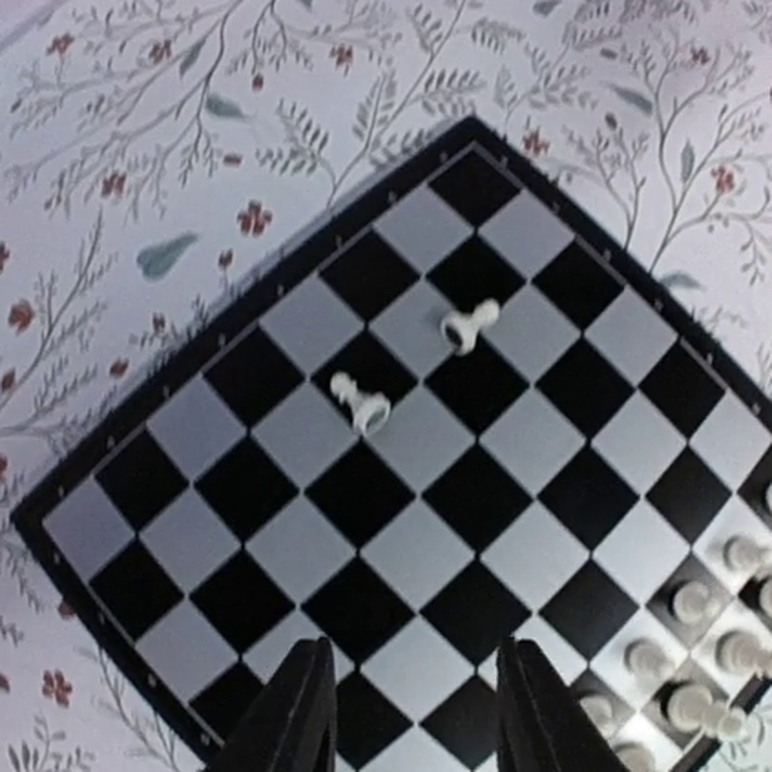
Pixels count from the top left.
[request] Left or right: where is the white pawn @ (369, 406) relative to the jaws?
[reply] Left.
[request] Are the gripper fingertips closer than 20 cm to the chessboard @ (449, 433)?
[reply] Yep.
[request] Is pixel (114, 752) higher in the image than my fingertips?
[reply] Nope.
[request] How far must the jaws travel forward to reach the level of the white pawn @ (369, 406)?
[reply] Approx. 135 mm.
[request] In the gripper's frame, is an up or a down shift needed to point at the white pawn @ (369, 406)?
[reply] Down.
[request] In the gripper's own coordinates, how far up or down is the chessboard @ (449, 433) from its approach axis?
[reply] Down: 45 mm.
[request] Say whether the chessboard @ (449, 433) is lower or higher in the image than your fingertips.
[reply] Higher.
